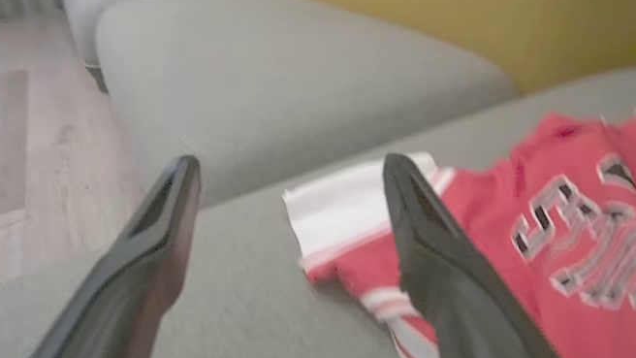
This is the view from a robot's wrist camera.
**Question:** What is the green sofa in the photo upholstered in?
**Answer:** The sofa isn't green; it is mostly grey and appears to be covered in fabric.

**Question:** How far off is the garment @ [588, 246] from the point at [160, 284]? A rough figure will do.
**Answer:** 11 inches

**Question:** Is the garment @ [588, 246] in front of the point at [511, 104], as seen from the camera? Reply YES or NO.
**Answer:** YES

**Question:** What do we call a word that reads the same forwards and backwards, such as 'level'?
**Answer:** It is called a palindrome.

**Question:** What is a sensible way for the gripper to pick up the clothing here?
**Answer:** Pinch a loose fold of the fabric gently and lift slowly so it doesn't snag or stretch.

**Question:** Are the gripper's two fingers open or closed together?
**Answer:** Open, with a gap between them

